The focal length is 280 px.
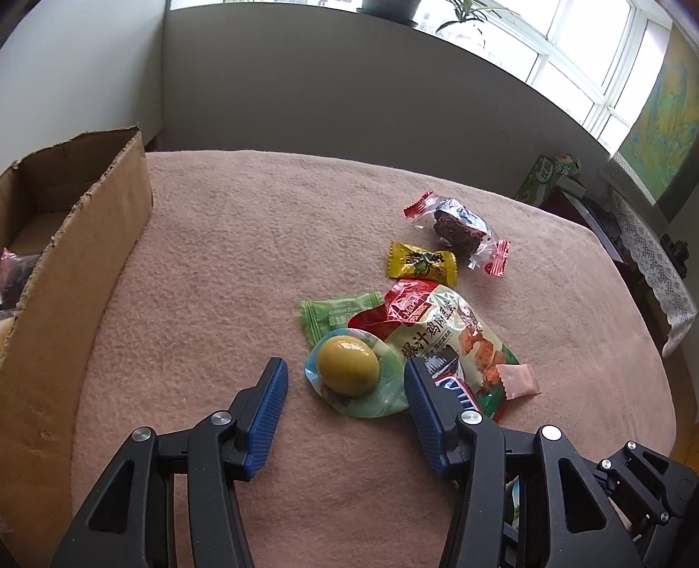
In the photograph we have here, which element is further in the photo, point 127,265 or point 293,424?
point 127,265

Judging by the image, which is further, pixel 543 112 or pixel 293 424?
pixel 543 112

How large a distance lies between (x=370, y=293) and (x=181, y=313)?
10.3cm

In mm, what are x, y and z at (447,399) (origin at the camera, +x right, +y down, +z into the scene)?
(34, 39, 87)

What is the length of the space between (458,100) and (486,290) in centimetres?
64.4

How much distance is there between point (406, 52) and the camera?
1.569ft

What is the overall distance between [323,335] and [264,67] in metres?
0.628

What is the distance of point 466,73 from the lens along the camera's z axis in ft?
1.698

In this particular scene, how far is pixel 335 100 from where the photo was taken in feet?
1.849

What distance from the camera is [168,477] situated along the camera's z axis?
58 millimetres

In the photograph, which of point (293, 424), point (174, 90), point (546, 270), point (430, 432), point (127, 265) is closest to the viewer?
point (430, 432)

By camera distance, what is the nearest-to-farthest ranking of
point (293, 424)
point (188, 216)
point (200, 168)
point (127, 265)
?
point (293, 424) < point (127, 265) < point (188, 216) < point (200, 168)

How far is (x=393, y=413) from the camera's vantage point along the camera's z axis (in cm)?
11.6

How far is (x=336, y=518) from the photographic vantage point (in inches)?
3.35

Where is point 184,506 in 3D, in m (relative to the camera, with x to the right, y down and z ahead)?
(-0.066, 0.088, 0.071)

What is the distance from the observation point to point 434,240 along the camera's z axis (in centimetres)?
21.1

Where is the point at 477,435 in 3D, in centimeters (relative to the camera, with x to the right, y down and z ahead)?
(3.7, 4.3, 6.6)

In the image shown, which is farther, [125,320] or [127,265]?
[127,265]

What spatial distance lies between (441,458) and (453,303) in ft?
0.360

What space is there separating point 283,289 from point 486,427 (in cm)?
12.0

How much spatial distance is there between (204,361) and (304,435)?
2.24 inches

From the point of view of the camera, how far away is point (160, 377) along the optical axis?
103 mm

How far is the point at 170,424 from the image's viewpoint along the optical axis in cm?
9.2
